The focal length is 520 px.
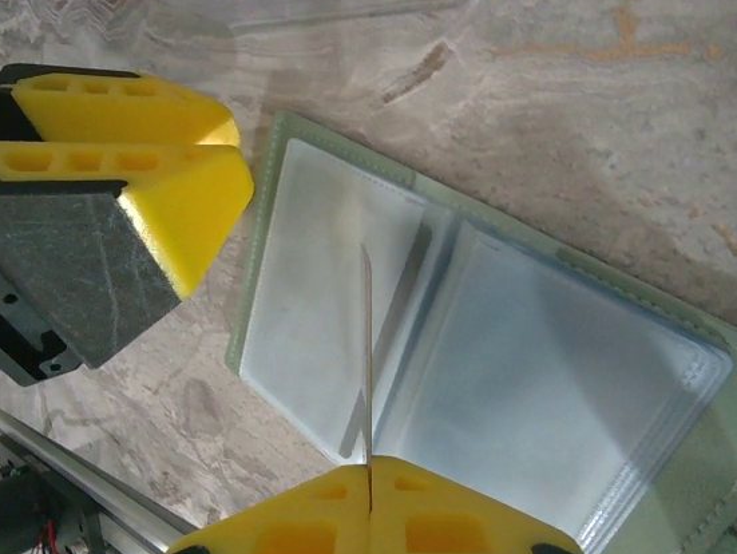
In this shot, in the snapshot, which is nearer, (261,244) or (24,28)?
(261,244)

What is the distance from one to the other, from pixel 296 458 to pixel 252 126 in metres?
0.129

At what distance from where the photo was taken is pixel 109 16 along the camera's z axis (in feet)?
0.776

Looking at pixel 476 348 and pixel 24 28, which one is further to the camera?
pixel 24 28

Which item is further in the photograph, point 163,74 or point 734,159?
point 163,74

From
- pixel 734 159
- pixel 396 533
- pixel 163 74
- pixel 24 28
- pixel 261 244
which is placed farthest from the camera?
pixel 24 28

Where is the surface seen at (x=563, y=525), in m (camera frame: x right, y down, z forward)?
(0.052, 0.066, 0.137)

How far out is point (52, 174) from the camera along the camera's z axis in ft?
0.388

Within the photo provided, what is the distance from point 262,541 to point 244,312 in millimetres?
149

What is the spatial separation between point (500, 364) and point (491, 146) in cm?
5.7

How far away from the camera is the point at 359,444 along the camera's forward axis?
17.0 cm

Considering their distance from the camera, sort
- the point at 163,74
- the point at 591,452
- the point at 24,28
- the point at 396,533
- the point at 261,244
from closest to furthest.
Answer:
the point at 396,533 < the point at 591,452 < the point at 261,244 < the point at 163,74 < the point at 24,28

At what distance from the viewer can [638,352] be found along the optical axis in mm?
117

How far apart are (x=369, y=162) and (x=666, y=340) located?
3.64 inches

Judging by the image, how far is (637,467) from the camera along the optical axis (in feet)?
0.400

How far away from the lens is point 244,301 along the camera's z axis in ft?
0.690

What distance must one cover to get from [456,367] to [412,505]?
0.077 meters

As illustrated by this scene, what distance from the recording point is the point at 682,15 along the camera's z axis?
10.3 centimetres

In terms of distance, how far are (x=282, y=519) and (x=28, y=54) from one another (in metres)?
0.332

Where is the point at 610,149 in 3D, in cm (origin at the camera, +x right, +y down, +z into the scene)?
(5.3, -2.8, 11.6)

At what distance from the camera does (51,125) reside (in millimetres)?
154

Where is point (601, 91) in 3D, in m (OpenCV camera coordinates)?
(0.051, -0.040, 0.115)

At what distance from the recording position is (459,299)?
0.473ft
